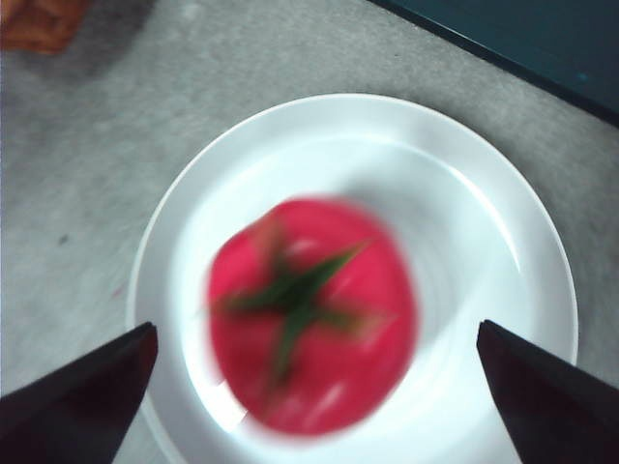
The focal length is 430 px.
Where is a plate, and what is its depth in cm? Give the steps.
Position in the image: (476, 236)
Endpoints: (132, 278), (571, 278)
Apparent size = 571 − 132 = 439 px
True size ≈ 18.6 cm
Depth = focal length × true size ÷ apparent size = 430 × 18.6 ÷ 439 = 18.2 cm
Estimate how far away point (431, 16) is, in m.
0.193
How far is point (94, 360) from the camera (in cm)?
9.8
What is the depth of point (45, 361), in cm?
22.7
